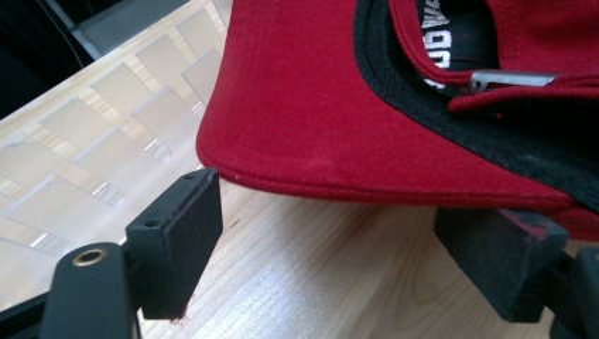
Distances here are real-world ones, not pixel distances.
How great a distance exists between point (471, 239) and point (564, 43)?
0.544 ft

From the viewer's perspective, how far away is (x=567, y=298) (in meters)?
0.06

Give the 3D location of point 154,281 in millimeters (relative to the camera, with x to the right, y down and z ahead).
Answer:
(-33, 25, 69)

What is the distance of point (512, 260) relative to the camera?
0.07 metres

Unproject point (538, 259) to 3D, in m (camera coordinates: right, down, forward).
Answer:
(0.053, 0.020, 0.067)

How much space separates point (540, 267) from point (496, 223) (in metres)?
0.01

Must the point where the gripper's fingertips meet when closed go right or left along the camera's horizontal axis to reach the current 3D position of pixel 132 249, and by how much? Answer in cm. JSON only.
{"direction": "left", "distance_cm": 4.6}

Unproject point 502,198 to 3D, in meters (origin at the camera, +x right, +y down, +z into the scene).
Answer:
(0.052, 0.007, 0.078)

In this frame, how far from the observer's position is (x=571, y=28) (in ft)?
0.57

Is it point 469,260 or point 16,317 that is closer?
point 16,317

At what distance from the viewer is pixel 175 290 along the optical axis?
71 millimetres

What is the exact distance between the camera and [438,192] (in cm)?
9.4

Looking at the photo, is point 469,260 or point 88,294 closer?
point 88,294

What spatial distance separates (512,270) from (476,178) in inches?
1.41

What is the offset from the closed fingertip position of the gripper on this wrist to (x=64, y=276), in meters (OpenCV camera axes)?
(-0.054, 0.013, -0.056)

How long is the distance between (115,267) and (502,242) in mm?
87

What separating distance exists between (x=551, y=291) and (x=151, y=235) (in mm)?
88

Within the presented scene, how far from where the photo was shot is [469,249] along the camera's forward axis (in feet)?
0.28

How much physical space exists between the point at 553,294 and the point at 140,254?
0.09m

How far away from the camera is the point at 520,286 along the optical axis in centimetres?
6.9

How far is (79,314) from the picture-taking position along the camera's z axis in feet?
0.16

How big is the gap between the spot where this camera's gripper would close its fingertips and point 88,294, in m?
0.08

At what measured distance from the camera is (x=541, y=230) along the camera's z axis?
0.220 ft
